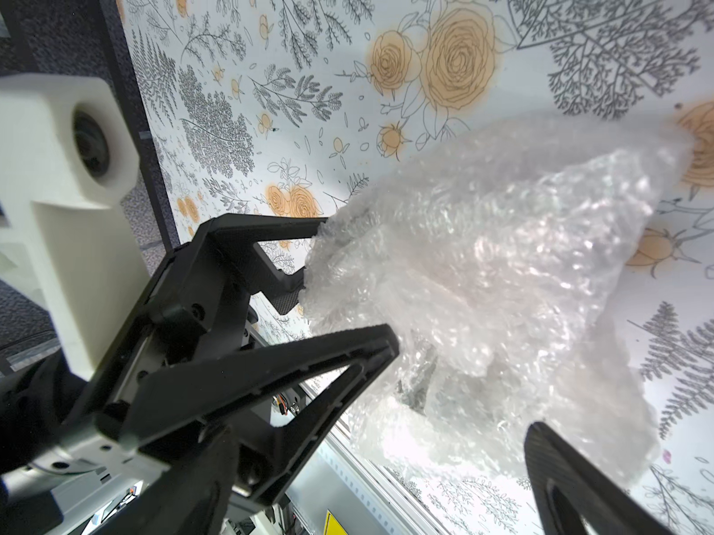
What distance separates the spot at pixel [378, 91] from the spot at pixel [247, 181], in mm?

191 millimetres

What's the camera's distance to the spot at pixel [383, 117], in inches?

7.2 inches

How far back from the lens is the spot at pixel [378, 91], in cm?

17.8 centimetres

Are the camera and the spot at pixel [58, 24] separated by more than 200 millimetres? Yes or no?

Yes

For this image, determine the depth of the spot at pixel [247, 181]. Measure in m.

0.322 metres

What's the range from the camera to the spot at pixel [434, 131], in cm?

16.3 centimetres

